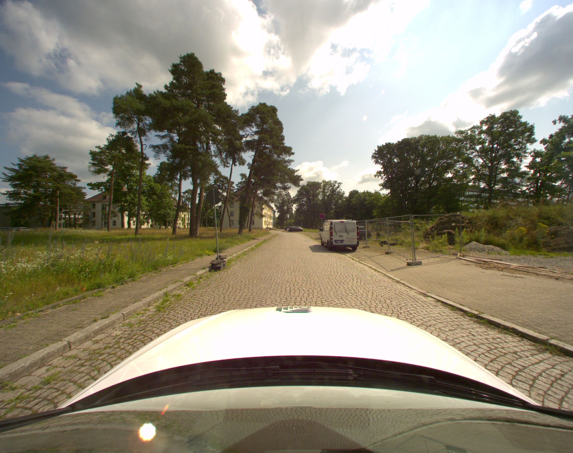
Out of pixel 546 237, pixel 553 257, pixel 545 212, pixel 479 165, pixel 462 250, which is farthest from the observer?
pixel 479 165

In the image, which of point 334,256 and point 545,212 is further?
point 545,212

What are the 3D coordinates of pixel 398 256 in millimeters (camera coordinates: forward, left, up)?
(10398, -5212, -1501)

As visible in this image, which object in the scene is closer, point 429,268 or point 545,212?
point 429,268

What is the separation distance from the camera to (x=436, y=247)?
12313 mm

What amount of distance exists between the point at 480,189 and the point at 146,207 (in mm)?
77404

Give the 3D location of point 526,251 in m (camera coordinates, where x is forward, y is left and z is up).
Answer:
(11.12, -12.23, -1.34)

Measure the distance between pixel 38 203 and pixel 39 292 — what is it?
181ft

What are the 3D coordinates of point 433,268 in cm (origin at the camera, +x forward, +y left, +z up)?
(744, -495, -147)

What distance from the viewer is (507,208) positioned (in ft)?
48.1

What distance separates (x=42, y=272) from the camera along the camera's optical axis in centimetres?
464

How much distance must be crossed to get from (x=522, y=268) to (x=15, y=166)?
93742 mm

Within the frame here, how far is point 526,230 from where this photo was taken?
12.0 metres

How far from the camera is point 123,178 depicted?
48.2 metres

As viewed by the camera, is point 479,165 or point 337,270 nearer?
point 337,270

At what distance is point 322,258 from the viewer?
10.0 m

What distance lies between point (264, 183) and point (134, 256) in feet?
63.2

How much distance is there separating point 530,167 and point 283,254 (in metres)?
63.0

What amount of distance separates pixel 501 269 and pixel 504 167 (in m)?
64.4

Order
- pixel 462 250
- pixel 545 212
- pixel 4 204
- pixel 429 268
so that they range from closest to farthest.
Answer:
pixel 429 268
pixel 462 250
pixel 545 212
pixel 4 204

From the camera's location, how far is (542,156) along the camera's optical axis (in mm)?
40852

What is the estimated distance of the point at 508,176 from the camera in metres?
43.3

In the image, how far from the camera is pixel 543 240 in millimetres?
12151
